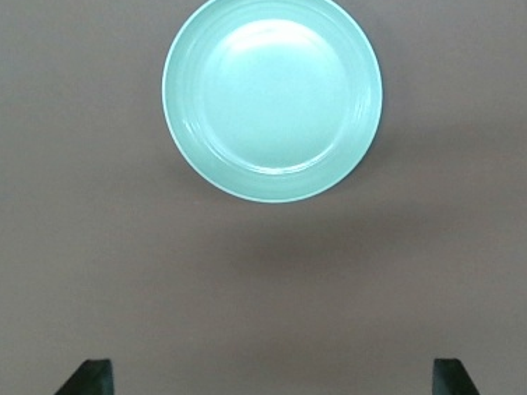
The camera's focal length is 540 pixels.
Along the approach axis, how far is the empty green plate at pixel [273, 92] ahead of the jaws? Measure in millimetres.
349 mm.
State the lateral offset of the empty green plate at pixel [273, 92] with respect to the gripper tips. Measure in millimetres.
24 mm to the left.
Up or down, and how much, to bring the fingers in line with the empty green plate at pixel [273, 92] in the wrist camera picture? Measure in millimetres.
101 mm up.
